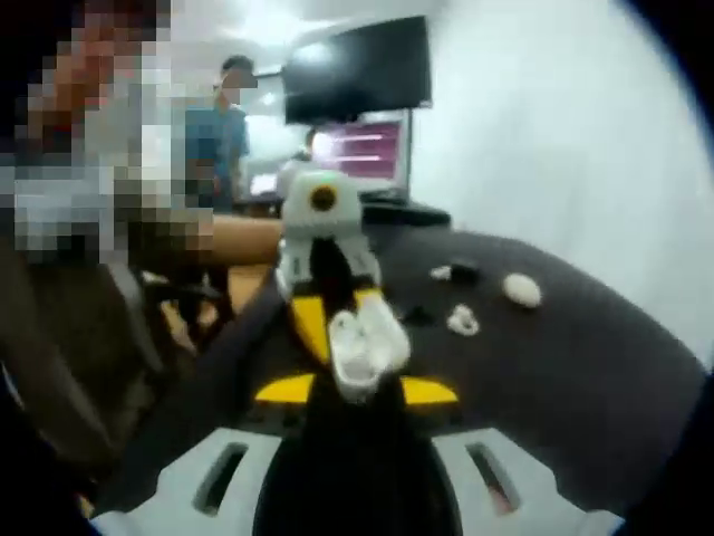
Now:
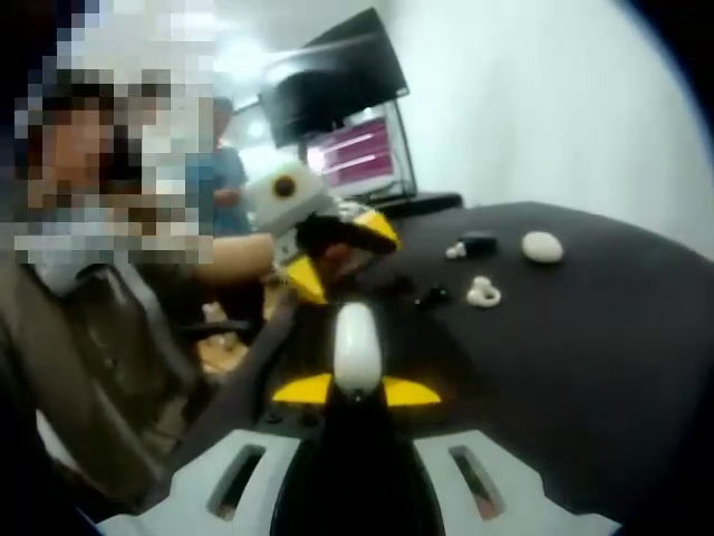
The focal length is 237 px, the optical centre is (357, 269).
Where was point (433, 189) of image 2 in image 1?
[425, 202]
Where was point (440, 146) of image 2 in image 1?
[442, 164]
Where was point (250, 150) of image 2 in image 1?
[258, 117]
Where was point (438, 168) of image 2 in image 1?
[435, 182]
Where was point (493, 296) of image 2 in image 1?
[472, 326]
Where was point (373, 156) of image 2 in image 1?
[378, 158]
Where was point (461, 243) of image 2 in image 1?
[447, 268]
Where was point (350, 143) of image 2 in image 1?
[359, 139]
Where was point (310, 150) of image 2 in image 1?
[318, 134]
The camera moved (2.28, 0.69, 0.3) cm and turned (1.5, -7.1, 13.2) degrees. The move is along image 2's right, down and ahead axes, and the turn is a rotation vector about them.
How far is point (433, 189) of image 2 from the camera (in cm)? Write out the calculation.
In image 1: (425, 202)
Lens distortion: small
Without the rotation = (425, 202) rotated by (-1.5, 7.1, -13.2) degrees = (440, 188)
Disparity in x = 440 - 433 = 7 px, too small to triangulate
Depth ~ 181.4 cm
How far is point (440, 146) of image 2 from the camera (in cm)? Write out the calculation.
In image 1: (442, 164)
Lens distortion: too large to triangulate
Depth ~ 137.0 cm
